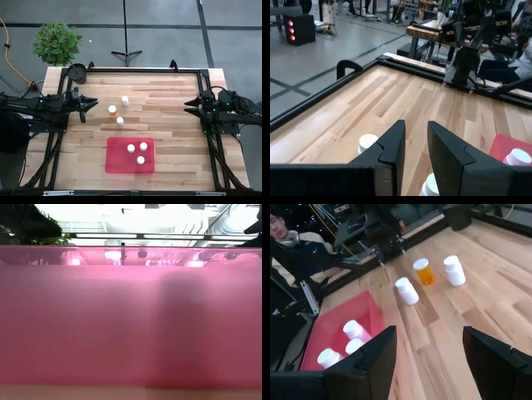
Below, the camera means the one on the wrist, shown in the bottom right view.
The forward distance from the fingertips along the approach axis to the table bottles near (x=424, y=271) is 39.2 cm.
